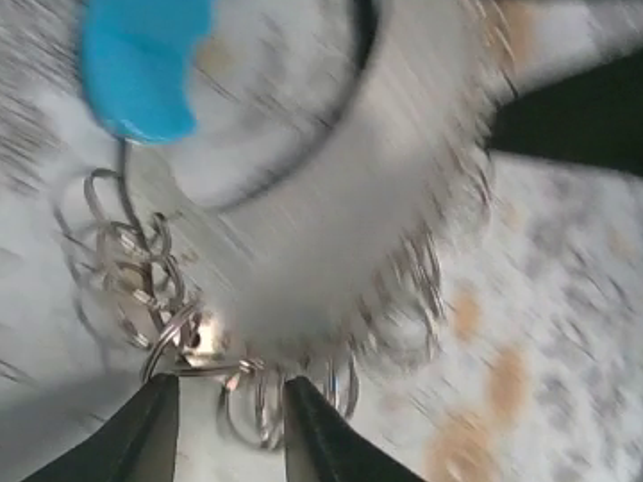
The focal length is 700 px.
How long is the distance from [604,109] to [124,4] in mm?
96

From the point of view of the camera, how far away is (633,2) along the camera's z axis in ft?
1.244

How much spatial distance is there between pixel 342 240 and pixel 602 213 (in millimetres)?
183

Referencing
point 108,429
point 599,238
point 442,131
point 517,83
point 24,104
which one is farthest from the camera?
point 599,238

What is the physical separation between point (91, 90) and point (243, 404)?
0.267 feet

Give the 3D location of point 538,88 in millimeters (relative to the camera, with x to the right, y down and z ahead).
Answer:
(34, -24, 116)

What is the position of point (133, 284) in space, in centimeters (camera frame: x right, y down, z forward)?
(-4.1, 1.0, 14.8)

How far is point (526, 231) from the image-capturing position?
0.280m

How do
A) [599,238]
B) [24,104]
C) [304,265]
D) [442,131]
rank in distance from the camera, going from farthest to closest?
[599,238] → [442,131] → [304,265] → [24,104]

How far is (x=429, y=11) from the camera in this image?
22.7 centimetres

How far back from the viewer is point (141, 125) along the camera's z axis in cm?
14.6

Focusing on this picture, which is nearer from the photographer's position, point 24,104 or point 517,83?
point 24,104

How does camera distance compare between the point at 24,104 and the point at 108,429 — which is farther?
the point at 24,104

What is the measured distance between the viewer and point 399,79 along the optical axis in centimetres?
22.1

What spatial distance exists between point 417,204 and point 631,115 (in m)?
0.118

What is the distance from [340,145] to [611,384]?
0.675ft

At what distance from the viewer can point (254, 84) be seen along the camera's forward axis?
0.590 feet

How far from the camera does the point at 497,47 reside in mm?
274

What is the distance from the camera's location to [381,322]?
210 mm

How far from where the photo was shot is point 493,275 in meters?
0.260

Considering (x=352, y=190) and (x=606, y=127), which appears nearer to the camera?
(x=606, y=127)

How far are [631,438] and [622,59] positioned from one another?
285 mm

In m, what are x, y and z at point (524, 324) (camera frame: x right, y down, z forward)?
(0.077, 0.032, 0.275)
